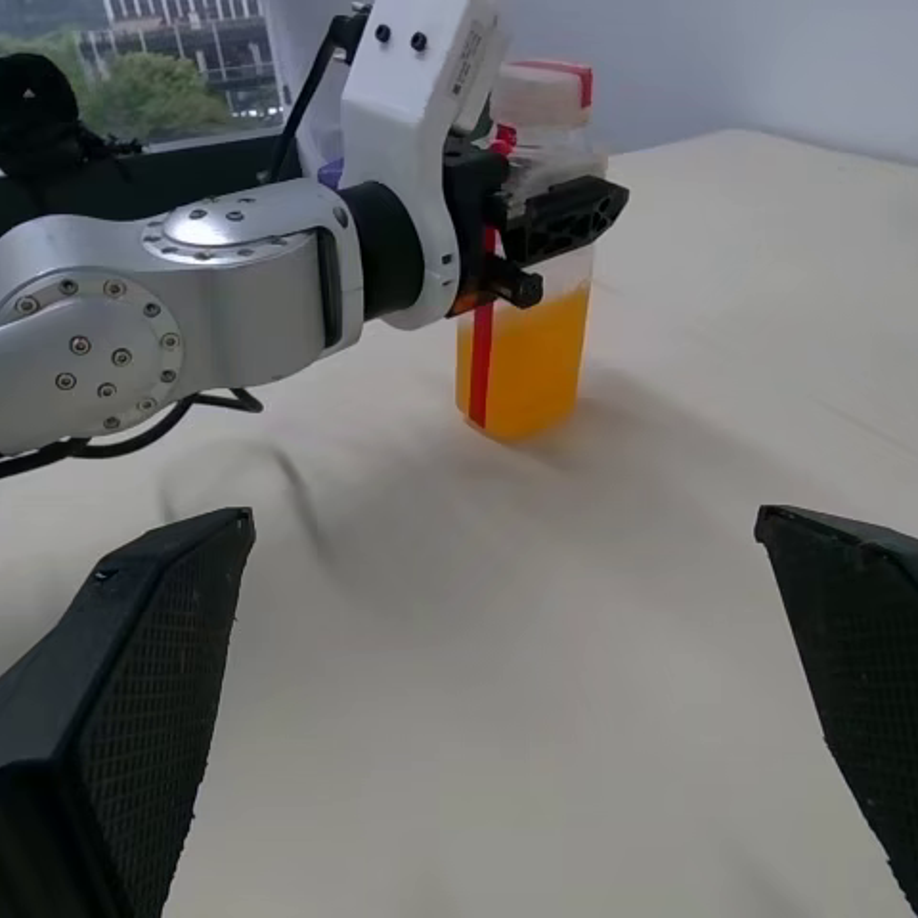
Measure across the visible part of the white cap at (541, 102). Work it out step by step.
Actual size ≈ 2.6 cm
Edges: (541, 128), (543, 63)
Size in the image = √((543 - 541)² + (128 - 63)²) = 65 px
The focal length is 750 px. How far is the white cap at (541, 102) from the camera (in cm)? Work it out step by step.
Distance = focal length · actual size / size in the image = 750 · 2.6 / 65 = 30.0 cm
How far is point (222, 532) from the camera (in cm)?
9.2
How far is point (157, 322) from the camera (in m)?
0.229
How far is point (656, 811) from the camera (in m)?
0.203
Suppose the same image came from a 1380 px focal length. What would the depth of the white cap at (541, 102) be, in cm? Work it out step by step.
Distance = focal length · actual size / size in the image = 1380 · 2.6 / 65 = 55.2 cm
